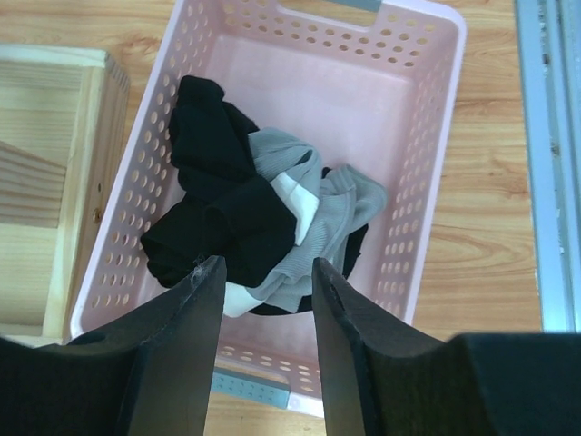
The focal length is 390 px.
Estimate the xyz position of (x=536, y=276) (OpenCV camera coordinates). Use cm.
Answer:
(21.4, 5.1, 34.1)

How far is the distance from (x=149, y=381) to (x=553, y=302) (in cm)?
38.8

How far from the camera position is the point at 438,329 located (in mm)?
330

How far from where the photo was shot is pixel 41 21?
358 mm

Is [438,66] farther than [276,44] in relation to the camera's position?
No

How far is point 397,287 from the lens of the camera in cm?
27.2

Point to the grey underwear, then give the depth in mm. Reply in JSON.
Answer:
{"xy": [324, 222], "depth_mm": 279}

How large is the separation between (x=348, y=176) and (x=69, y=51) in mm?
240

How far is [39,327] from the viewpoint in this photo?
0.286 m

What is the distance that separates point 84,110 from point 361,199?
223mm

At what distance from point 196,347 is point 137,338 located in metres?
0.026

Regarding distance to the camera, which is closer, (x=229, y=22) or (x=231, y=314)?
(x=231, y=314)

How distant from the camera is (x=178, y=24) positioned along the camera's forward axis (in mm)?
278

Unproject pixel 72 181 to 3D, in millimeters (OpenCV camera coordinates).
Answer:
(-161, -27, 284)

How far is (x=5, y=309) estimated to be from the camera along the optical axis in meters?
0.314

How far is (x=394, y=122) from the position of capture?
35.5 centimetres

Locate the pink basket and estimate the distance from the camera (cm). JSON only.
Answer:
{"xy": [439, 90], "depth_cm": 29.1}

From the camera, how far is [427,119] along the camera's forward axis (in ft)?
0.989

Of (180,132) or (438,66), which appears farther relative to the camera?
(438,66)

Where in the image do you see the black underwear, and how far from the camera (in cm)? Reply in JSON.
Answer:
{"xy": [211, 210], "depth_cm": 24.2}
